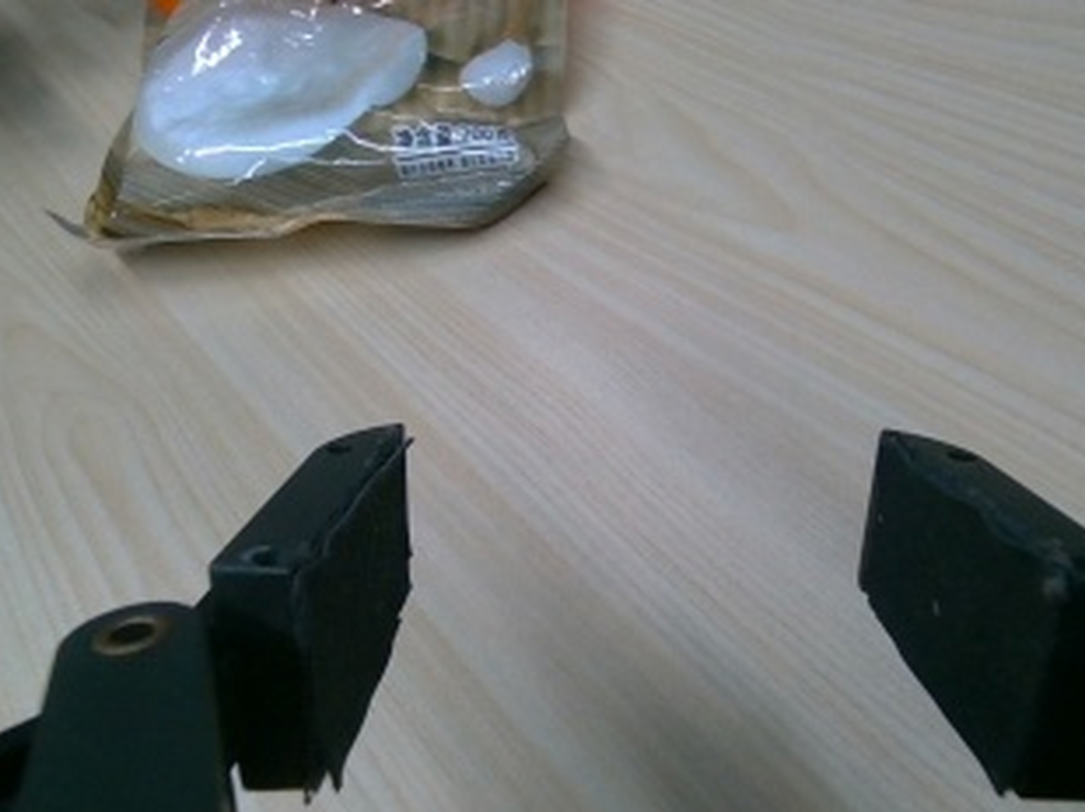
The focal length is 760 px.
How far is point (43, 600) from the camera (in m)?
0.165
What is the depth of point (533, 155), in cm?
20.9
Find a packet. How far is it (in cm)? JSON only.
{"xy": [348, 110], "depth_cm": 21.3}
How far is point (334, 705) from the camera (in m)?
0.073
